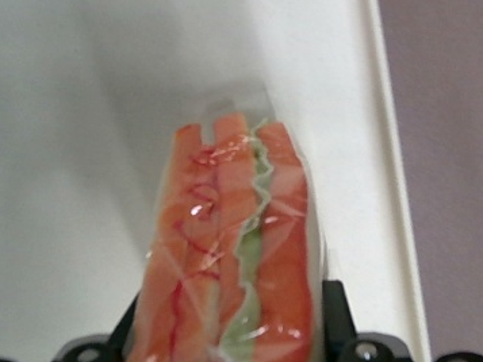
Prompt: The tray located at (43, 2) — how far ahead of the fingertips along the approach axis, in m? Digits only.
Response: 0.067

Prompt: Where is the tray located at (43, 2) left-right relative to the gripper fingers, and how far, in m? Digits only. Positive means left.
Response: 0.086

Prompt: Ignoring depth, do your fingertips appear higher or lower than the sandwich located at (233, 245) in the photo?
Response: lower

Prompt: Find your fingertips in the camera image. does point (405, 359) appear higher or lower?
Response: lower

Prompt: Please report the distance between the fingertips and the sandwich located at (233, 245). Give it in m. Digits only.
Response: 0.022

